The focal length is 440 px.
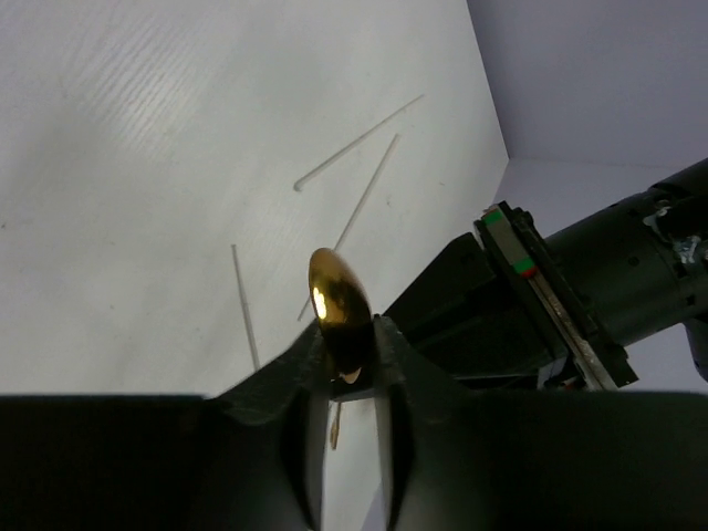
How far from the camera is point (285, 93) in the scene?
0.34 metres

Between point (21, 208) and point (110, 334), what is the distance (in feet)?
0.29

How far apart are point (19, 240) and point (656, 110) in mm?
756

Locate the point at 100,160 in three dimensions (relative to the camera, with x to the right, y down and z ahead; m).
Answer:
(-0.141, -0.058, 0.244)

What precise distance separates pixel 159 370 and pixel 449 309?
0.23 meters

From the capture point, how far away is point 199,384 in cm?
33.3

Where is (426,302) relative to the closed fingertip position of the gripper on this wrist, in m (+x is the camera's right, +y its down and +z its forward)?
(0.028, -0.006, 0.014)

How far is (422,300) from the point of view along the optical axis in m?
0.16

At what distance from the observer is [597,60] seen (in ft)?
1.93

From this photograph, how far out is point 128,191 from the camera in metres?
0.26

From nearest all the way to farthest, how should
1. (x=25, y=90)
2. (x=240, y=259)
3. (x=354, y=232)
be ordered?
(x=25, y=90), (x=240, y=259), (x=354, y=232)

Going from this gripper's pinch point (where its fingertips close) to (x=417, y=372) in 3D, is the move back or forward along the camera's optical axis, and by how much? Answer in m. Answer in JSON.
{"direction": "back", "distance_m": 0.057}

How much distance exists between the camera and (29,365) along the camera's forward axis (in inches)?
9.28

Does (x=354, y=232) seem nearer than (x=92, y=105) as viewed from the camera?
No

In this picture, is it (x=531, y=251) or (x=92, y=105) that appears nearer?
(x=531, y=251)

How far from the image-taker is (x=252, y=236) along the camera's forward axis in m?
0.35

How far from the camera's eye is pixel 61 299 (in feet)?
0.80

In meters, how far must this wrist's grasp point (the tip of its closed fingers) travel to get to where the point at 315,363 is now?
0.05

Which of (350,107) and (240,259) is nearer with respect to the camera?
(240,259)

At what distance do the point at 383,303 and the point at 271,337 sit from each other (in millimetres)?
183

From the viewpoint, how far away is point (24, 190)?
21.9 cm

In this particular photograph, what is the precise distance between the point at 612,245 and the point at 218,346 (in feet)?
0.91

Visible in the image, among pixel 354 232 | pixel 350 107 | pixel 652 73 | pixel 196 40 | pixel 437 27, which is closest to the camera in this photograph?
pixel 196 40

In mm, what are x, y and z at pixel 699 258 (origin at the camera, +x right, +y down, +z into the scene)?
(130, -2, 160)

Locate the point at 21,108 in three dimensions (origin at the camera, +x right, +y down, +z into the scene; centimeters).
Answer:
(-16.1, -7.6, 21.1)

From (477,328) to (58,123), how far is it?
0.755ft

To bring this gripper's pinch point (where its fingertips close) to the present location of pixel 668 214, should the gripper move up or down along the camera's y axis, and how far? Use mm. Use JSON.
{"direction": "up", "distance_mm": 40}
